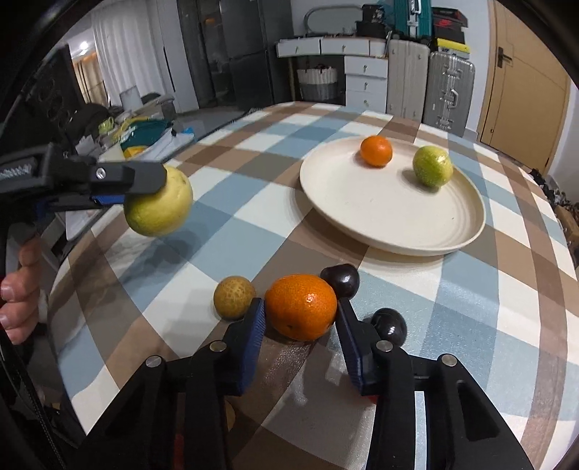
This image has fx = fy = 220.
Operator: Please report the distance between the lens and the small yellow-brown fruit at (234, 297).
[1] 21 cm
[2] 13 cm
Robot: 2
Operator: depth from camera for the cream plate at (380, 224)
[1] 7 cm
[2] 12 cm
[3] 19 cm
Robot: 3
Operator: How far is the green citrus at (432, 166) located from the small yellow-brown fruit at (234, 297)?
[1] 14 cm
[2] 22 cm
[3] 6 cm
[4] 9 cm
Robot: 2
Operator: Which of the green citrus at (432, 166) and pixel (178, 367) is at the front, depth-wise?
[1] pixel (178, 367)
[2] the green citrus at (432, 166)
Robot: 1
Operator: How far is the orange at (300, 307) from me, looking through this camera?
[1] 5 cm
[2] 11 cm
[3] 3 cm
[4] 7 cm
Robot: 2
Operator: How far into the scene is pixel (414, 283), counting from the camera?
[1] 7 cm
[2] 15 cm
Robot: 2
